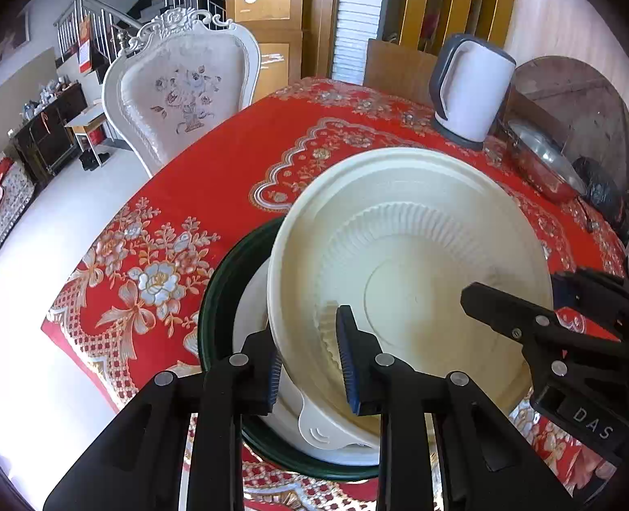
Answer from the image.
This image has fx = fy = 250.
Prompt: From where the camera stands, is the spot at <293, 123> or the spot at <445, 240> closer? Reply in plain English.
Response: Between the spot at <293, 123> and the spot at <445, 240>, the one closer to the camera is the spot at <445, 240>.

Prompt: Give the depth of the spot at <379, 363> relative to the camera. (in meters) Roughly is fine. Reply in plain English.
Response: The spot at <379, 363> sits 0.08 m from the camera.

Prompt: please estimate depth for the spot at <187, 296>
(in meters) Roughly is fine. Reply in plain English.
Response: The photo places the spot at <187, 296> at a depth of 0.21 m.

